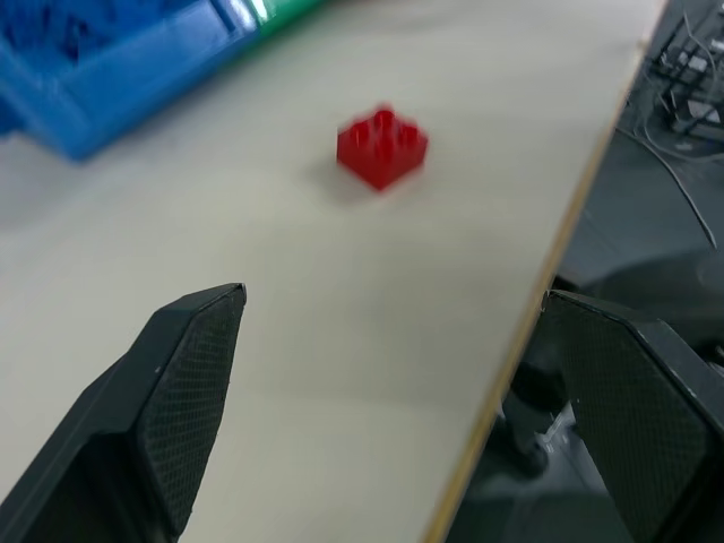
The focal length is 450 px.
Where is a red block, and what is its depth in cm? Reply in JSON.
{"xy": [382, 146], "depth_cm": 20.5}
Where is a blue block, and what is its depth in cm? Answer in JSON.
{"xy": [82, 82], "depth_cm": 18.3}
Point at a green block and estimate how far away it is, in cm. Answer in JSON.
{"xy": [273, 23], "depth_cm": 25.1}
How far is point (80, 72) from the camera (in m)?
0.182
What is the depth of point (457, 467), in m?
0.135
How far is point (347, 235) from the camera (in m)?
0.193
